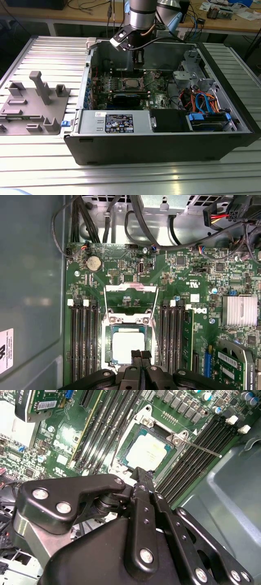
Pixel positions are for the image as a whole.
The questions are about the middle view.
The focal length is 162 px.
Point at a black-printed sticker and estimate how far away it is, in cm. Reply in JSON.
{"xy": [6, 351], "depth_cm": 11.8}
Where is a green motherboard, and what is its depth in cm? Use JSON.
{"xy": [122, 276], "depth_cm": 22.9}
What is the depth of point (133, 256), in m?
0.229
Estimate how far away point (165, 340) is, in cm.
22.9
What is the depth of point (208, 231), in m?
0.246
